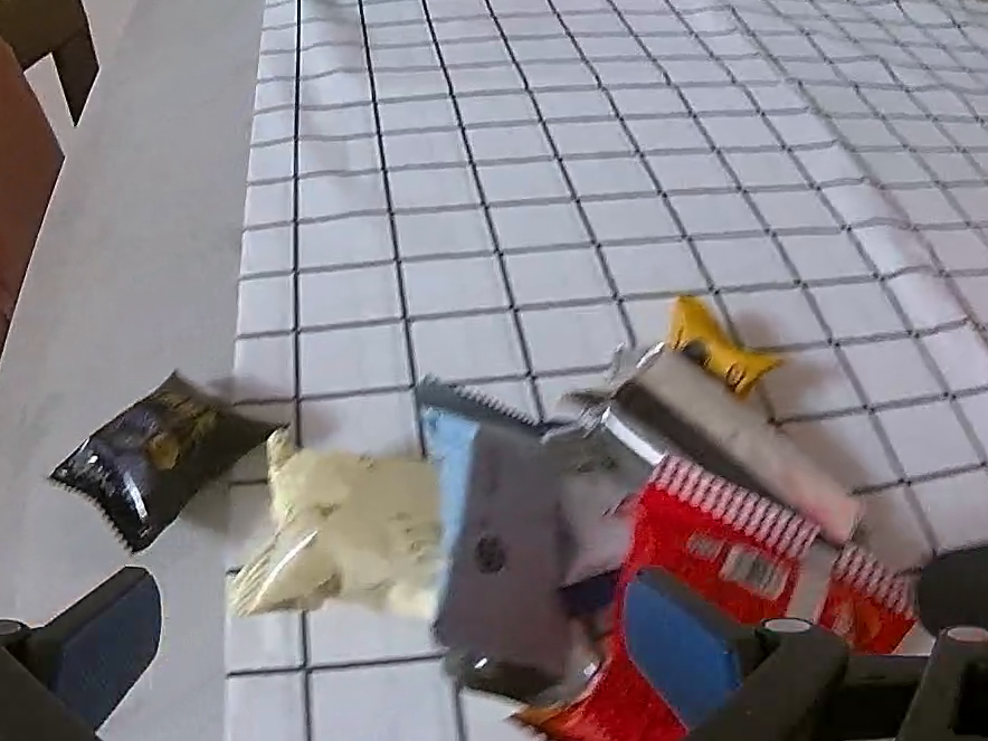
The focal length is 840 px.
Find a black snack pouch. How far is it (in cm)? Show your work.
Location: (157, 456)
Endpoints: (99, 510), (220, 399)
Size in pixels = √((220 − 99)² + (510 − 399)²) = 164 px
Actual size ≈ 6.1 cm
Depth = focal length × actual size / size in pixels = 840 × 6.1 / 164 = 31.2 cm
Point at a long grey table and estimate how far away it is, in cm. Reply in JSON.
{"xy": [135, 171], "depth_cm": 46.6}
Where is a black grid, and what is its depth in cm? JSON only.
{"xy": [626, 138], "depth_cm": 45.6}
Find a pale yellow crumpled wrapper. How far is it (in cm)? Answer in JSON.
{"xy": [335, 529], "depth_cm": 24.6}
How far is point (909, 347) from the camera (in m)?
0.34
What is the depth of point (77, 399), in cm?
35.1
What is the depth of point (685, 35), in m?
0.55
